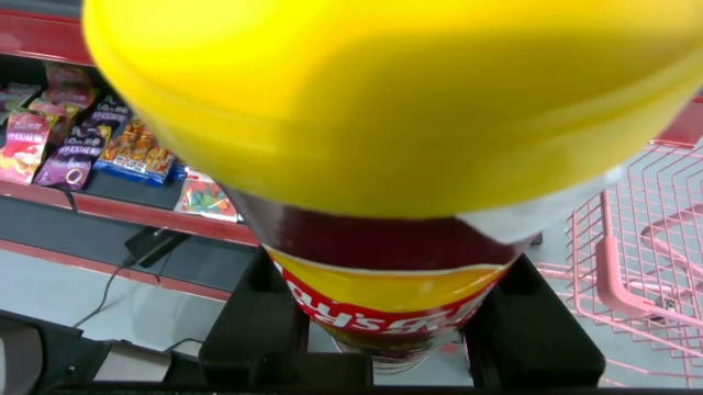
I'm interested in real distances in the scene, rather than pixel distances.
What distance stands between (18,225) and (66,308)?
304 mm

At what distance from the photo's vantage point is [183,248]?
3.584ft

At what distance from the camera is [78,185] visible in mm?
722

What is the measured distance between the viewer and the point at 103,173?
2.411 ft

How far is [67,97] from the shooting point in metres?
0.836

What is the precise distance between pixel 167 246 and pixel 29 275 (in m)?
0.470

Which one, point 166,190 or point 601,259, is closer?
point 601,259

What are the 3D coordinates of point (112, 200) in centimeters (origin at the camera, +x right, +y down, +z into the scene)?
(-47.2, 0.4, 71.1)

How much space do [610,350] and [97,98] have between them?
57.76 inches

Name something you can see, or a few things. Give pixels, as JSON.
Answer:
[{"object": "yellow-lidded chip can", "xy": [383, 99]}]

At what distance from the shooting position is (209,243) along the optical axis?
3.602ft

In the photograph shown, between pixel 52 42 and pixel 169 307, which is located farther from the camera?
pixel 169 307

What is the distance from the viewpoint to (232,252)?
1.079m

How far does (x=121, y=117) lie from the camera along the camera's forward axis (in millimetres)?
793

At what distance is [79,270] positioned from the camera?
112.2 centimetres

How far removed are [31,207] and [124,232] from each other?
33.3 cm

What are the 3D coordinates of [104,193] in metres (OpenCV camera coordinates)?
(-0.491, -0.009, 0.717)

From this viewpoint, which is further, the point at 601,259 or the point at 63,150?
the point at 63,150
